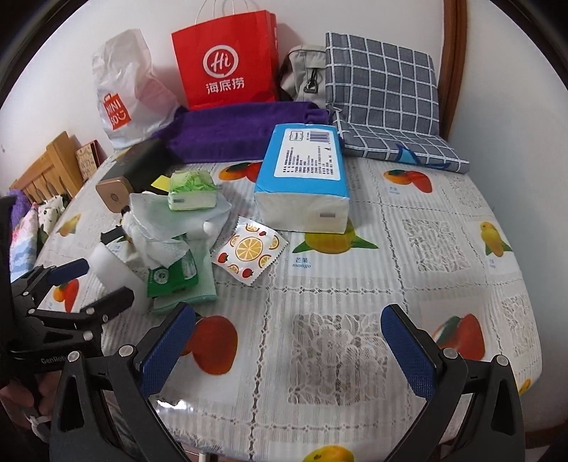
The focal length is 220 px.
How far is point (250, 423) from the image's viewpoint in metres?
0.122

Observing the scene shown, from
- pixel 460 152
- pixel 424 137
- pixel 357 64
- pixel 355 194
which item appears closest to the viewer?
pixel 355 194

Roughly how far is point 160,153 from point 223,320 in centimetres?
30.3

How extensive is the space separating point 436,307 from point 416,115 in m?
0.413

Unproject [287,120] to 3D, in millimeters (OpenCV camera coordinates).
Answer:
(-2, -258, 418)

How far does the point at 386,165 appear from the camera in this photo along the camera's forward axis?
12.35 inches

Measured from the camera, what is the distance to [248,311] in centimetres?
18.3

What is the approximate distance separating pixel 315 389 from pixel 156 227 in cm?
20.0

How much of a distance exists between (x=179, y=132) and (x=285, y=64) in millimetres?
310

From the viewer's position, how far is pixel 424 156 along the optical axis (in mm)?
300

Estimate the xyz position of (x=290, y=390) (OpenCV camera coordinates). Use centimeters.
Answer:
(0.2, 11.3, 13.9)

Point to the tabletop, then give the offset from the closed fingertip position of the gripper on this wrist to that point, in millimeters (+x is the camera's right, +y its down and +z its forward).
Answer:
[337, 284], offset (43, 3, 65)

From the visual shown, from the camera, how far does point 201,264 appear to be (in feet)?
0.641

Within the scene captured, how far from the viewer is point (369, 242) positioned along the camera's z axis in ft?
0.730

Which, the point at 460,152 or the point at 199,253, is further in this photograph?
the point at 460,152

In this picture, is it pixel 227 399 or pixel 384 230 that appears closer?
pixel 227 399

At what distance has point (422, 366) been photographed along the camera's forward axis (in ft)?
0.202

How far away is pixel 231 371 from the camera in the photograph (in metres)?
0.149
